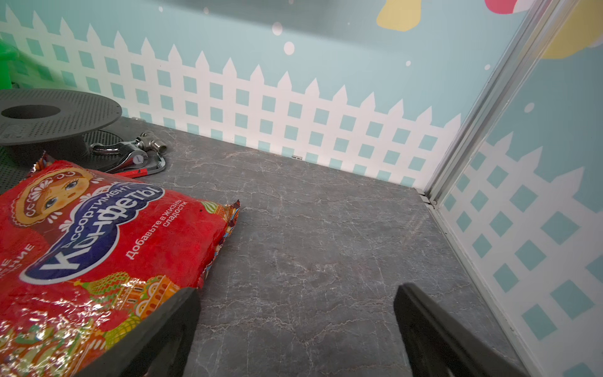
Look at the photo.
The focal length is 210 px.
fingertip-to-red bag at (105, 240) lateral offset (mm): left by 160
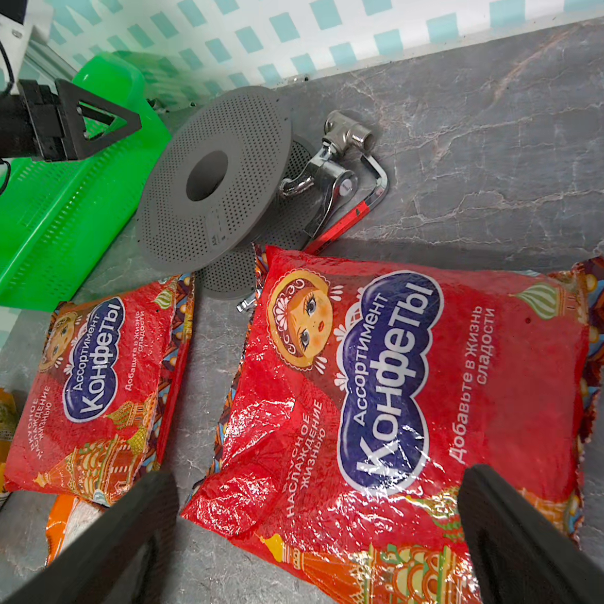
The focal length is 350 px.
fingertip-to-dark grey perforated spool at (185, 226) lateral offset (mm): left by 130
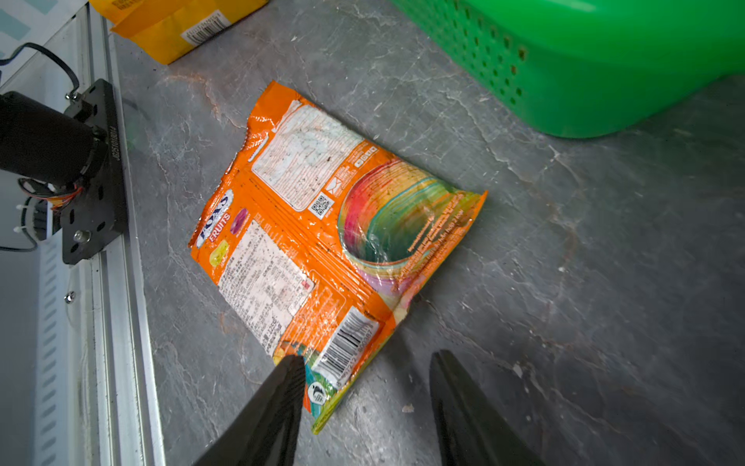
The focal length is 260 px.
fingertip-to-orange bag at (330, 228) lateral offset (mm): left by 21
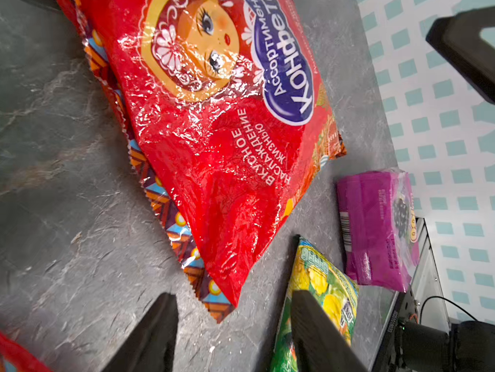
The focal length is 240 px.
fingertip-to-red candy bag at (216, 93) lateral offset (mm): left by 10
